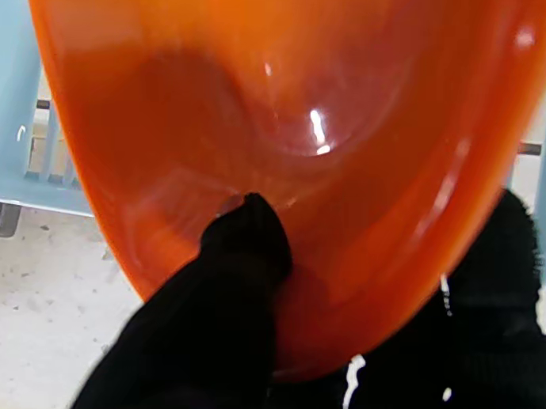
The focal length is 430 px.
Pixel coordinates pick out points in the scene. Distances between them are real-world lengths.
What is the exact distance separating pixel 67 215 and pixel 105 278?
7.5 centimetres

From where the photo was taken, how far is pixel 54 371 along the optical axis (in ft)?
1.462

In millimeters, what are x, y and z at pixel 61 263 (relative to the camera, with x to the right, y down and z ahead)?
(-212, 61, 457)

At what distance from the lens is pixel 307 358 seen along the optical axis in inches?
3.81

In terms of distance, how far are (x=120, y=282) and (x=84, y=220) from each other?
0.072 metres

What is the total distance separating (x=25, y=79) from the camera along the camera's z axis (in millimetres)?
319

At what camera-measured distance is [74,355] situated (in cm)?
44.3

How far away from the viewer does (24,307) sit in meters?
0.456

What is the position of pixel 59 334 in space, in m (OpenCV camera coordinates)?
(-0.213, 0.132, 0.448)

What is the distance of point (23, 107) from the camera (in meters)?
0.321

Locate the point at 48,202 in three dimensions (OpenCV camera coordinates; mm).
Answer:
(-146, 0, 302)

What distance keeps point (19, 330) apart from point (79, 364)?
7.2 cm

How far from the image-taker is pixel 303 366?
0.318ft

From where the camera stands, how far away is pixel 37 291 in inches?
17.97

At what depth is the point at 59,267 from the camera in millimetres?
457
